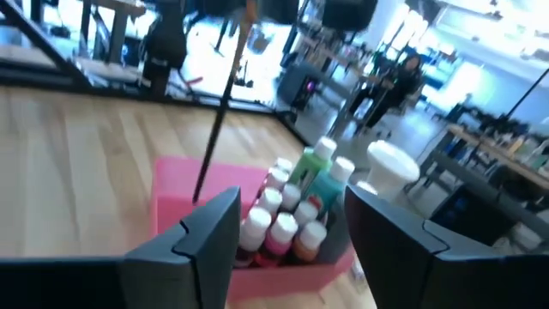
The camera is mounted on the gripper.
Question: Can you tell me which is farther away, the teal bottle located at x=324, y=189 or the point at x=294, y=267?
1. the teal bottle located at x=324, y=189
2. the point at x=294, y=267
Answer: 1

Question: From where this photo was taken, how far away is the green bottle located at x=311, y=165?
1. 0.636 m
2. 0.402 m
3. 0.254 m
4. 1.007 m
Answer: 2

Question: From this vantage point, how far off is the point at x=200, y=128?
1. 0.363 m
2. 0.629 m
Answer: 2

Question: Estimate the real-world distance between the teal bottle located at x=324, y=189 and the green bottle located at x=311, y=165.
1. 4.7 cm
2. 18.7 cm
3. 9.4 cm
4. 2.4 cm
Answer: 1

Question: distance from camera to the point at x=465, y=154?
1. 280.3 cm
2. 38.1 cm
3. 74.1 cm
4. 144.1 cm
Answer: 1

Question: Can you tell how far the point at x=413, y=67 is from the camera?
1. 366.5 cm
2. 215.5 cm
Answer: 1

